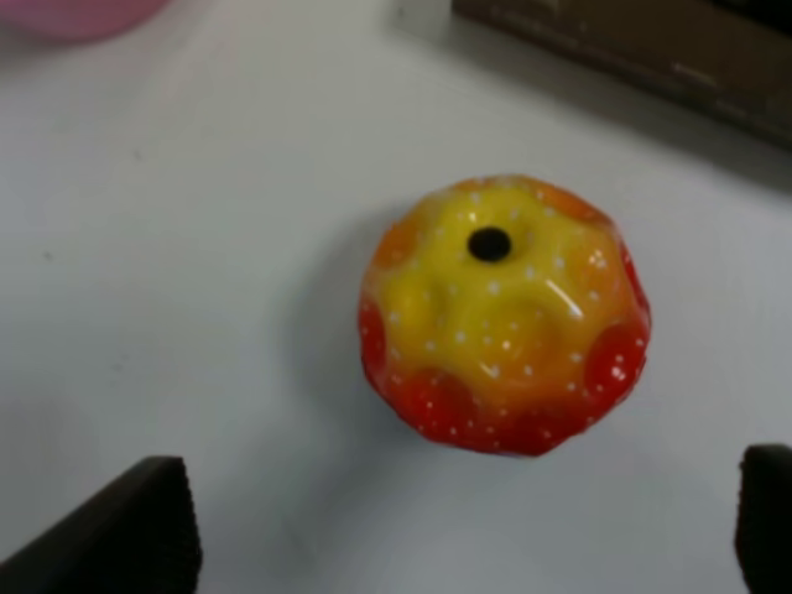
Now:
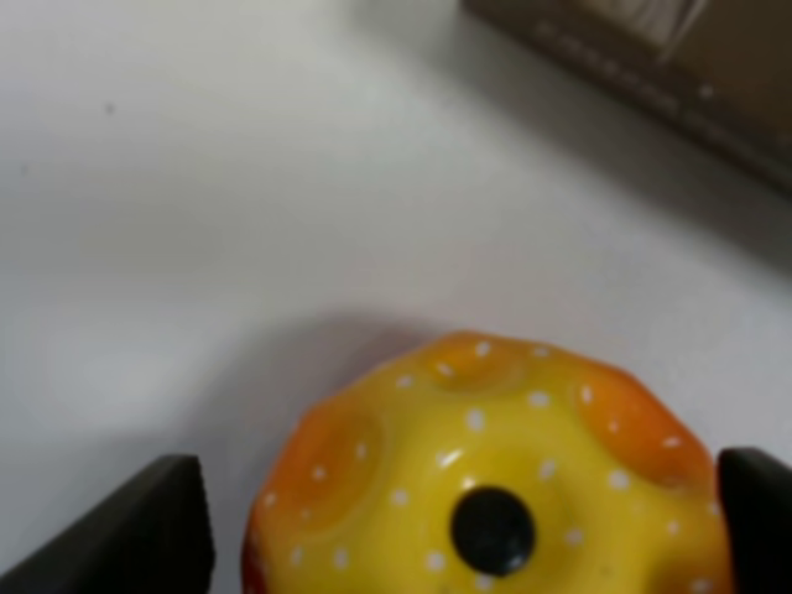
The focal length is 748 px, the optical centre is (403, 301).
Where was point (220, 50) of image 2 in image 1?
[312, 53]
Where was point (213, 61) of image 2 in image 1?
[309, 60]
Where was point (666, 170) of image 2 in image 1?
[587, 92]
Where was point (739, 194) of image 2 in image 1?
[635, 101]
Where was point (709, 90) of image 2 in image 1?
[584, 25]
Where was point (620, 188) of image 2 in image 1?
[561, 107]
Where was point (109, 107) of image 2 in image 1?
[252, 94]
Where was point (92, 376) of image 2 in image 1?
[252, 258]
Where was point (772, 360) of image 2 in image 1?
[675, 204]
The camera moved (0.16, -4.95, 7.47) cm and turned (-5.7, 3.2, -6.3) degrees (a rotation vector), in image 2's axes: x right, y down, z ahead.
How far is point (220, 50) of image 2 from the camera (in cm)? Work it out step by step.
In image 1: (312, 53)
Lens distortion: small
With the camera's turn undone = (312, 53) rotated by (5.7, -3.2, 6.3) degrees = (298, -46)
Shift in y = -46 - 50 = -96 px
Pixels from centre = -46 - 301 = -347 px
Depth = (focal length * move down - pixels from centre * move ahead) / shift = (748 * (-4.95) - (-347) * 7.47) / (-96) = (-3702.6 - (-2592.09)) / (-96) = -1110.51 / (-96) = 11.6 cm
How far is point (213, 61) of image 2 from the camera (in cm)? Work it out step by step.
In image 1: (309, 60)
Lens distortion: small
With the camera's turn undone = (309, 60) rotated by (5.7, -3.2, 6.3) degrees = (294, -39)
Shift in y = -39 - 61 = -100 px
Pixels from centre = -39 - 301 = -340 px
Depth = (focal length * move down - pixels from centre * move ahead) / shift = (748 * (-4.95) - (-340) * 7.47) / (-100) = (-3702.6 - (-2539.8)) / (-100) = -1162.8 / (-100) = 11.6 cm
